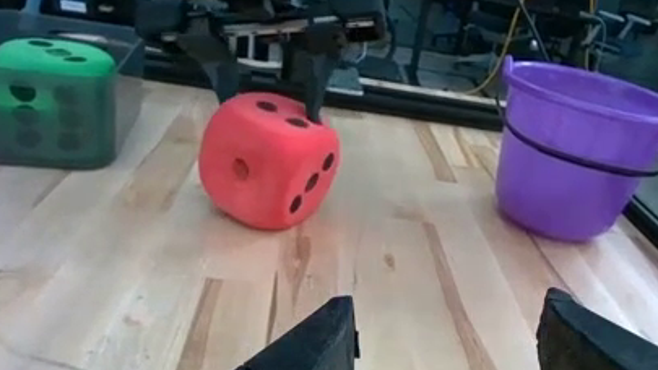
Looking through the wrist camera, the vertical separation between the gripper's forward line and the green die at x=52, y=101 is 10 millimeters up.
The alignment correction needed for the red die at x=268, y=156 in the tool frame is 105 millimeters left and 24 millimeters down.
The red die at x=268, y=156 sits 291 millimeters from the gripper's fingertips.
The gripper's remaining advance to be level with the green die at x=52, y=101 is 315 millimeters.
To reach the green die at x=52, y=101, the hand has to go left.
